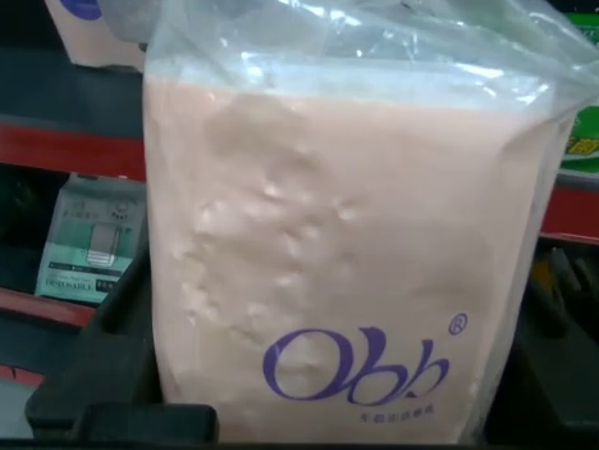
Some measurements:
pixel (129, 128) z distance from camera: 0.393 meters
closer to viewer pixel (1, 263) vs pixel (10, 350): Pixel (1, 263)
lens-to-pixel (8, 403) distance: 1.117 meters
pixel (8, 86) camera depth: 0.450 meters
